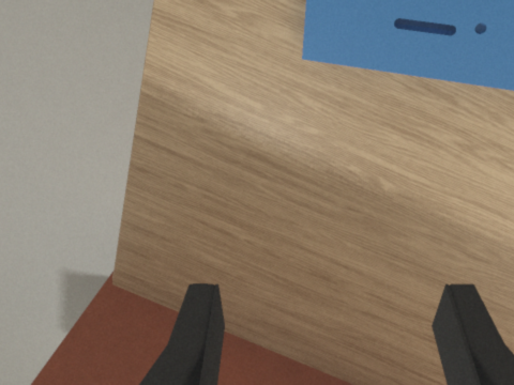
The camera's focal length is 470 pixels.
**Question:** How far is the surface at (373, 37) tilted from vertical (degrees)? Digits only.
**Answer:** 90

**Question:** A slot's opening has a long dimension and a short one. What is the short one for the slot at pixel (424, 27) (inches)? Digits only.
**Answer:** 0.4

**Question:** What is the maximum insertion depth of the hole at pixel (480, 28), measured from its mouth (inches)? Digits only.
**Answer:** 0.2

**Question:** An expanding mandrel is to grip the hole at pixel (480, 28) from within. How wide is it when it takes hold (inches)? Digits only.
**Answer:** 0.4

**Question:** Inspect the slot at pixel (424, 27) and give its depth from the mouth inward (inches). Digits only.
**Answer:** 0.6

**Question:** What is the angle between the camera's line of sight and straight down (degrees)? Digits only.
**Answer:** 41

